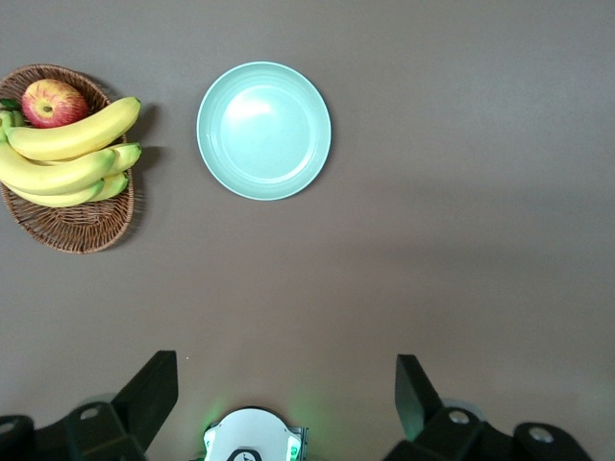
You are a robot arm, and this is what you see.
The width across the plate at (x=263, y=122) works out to 20 cm.
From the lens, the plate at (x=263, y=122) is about 56 cm away.
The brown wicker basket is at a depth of 61 cm.
